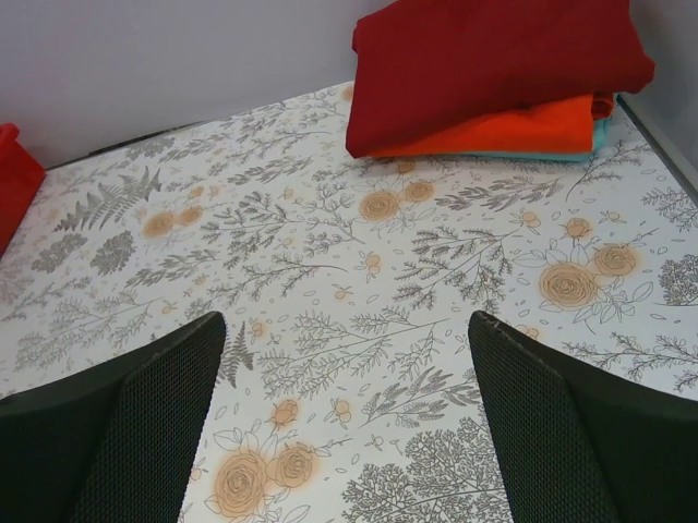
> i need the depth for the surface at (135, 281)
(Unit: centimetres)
About 45.0 cm.
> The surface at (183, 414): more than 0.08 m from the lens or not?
Yep.
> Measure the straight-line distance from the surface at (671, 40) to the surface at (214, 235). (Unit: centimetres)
About 46.8 cm.
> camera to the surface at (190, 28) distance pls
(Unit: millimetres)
About 527 mm.
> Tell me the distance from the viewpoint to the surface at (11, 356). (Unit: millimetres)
About 437 mm.
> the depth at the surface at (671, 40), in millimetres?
About 376 mm.
